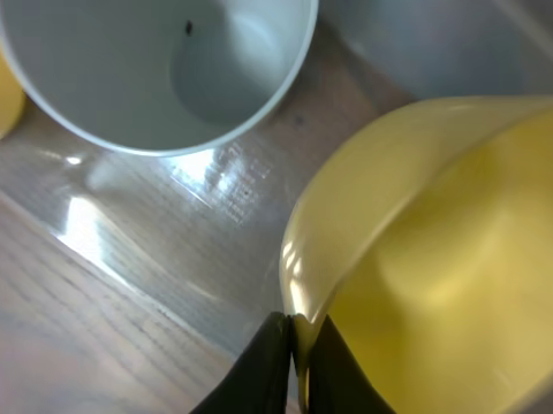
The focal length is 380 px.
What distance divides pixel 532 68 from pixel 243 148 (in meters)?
0.144

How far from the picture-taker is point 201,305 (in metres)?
0.194

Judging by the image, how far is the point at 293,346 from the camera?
0.082 metres

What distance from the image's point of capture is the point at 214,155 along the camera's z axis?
0.181 metres

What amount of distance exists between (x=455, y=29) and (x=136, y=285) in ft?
0.653

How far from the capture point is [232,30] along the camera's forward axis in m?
0.170

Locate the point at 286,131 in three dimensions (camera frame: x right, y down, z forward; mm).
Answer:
(5, -36, 178)

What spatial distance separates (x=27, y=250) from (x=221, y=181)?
10.5cm

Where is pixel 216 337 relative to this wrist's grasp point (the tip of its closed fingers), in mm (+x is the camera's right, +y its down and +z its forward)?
(-36, 34, 102)

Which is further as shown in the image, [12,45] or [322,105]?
[322,105]

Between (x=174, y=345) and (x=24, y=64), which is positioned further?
(x=174, y=345)

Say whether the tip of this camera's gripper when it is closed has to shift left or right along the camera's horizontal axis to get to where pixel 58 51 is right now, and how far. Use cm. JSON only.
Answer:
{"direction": "left", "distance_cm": 6.3}

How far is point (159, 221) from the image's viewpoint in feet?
0.613

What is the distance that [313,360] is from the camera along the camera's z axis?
0.069m

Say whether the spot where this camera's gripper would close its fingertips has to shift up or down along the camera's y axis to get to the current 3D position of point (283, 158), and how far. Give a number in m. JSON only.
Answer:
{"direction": "up", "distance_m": 0.058}

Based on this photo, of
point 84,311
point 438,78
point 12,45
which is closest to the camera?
point 12,45

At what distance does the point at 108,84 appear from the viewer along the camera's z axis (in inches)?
4.78

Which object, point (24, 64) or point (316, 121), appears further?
point (316, 121)

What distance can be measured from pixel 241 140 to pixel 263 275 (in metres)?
0.068

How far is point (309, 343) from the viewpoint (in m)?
0.075

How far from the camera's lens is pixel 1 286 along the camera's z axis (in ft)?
0.644

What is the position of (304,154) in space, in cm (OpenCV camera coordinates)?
(1.4, -2.5, 18.0)

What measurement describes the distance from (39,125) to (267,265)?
12.7cm

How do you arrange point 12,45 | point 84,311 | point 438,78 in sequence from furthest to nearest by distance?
point 84,311
point 438,78
point 12,45

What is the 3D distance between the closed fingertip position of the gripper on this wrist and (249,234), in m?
0.096

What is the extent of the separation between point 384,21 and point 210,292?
0.511ft

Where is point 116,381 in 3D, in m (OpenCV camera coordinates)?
(-0.085, 0.094, 0.204)
